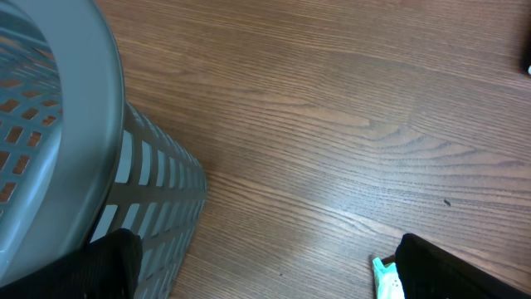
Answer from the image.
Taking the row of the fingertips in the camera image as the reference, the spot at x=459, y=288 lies below it.
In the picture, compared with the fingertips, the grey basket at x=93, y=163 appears higher.
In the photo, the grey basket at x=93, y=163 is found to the left of the gripper.
